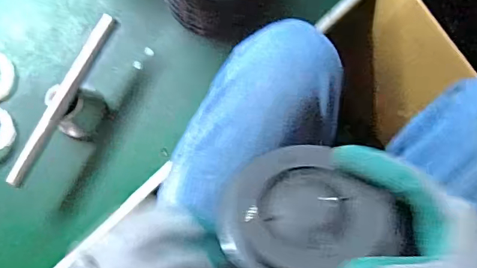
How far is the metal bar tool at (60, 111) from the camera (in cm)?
50.3
